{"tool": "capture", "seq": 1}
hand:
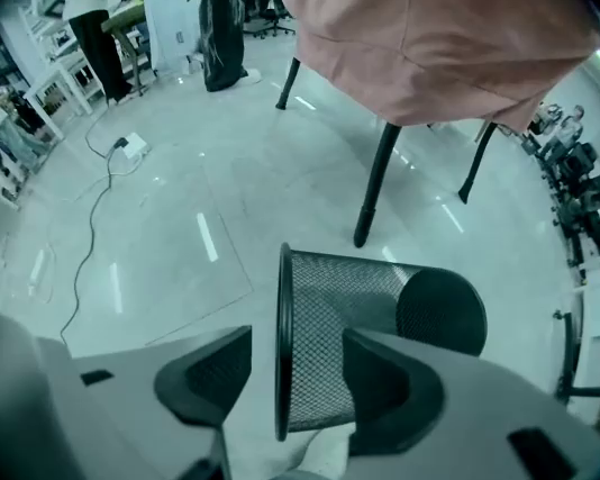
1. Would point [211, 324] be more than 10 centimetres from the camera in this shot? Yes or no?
yes
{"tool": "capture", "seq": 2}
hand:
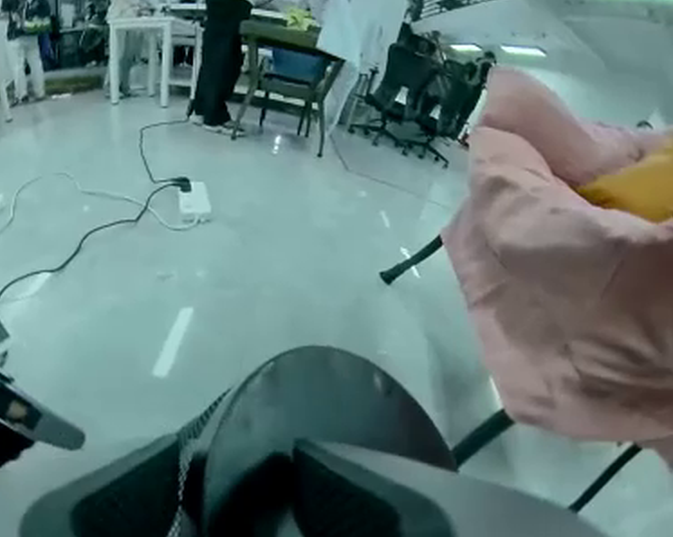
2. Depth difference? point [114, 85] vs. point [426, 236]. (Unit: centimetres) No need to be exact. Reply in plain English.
It's 46 centimetres farther away.
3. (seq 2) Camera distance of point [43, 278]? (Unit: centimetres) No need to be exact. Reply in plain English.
About 37 centimetres.
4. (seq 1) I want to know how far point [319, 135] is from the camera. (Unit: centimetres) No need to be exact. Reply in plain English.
Point [319, 135] sits about 53 centimetres away.
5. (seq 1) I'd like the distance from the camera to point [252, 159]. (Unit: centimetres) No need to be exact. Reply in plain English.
Estimated at 47 centimetres.
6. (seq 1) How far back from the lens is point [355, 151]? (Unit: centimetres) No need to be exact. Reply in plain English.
Its depth is about 51 centimetres.
